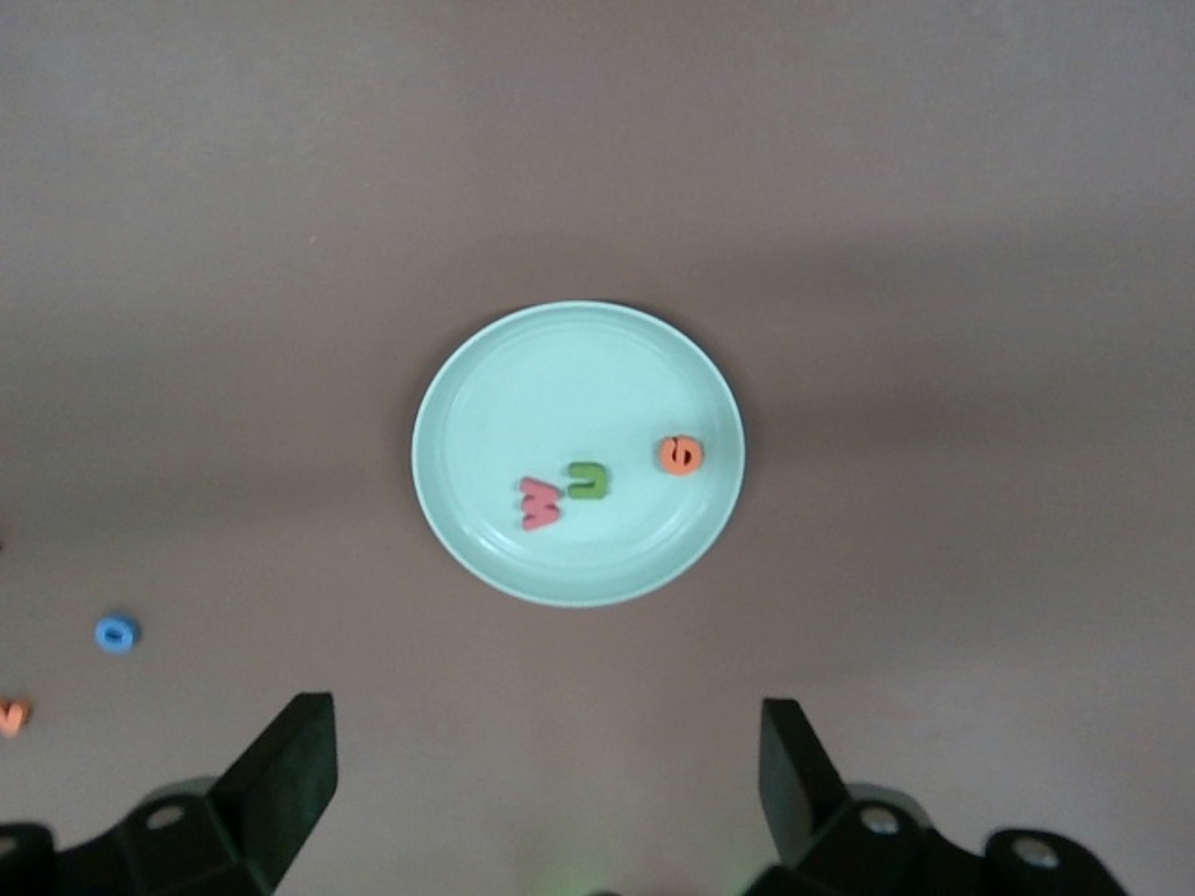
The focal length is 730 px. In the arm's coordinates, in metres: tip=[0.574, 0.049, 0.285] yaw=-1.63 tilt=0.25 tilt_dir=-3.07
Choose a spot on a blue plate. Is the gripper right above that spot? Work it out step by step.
Blue plate: pixel (562, 383)
Spot straight below the gripper: (562, 380)
Gap right in the picture ≈ 0.000 m
Gap up in the picture ≈ -0.002 m
Picture right, in the arm's axes = (cos(yaw), sin(yaw)) = (cos(-1.63), sin(-1.63)) = (-0.059, -0.998)
Picture up, in the arm's axes = (-sin(yaw), cos(yaw)) = (0.998, -0.059)
Move = gap right × picture right + gap up × picture up = 0.000 × (-0.059, -0.998) + (-0.002) × (0.998, -0.059) = (-0.002, 0.000) m
Goal = tip + move = (0.574, 0.049) + (-0.002, 0.000) = (0.572, 0.049) m
Distance to move = √((-0.002)² + 0.000²) = 0.002 m
Lined up (within 0.02 m)? 0.002 < 0.02, so yes
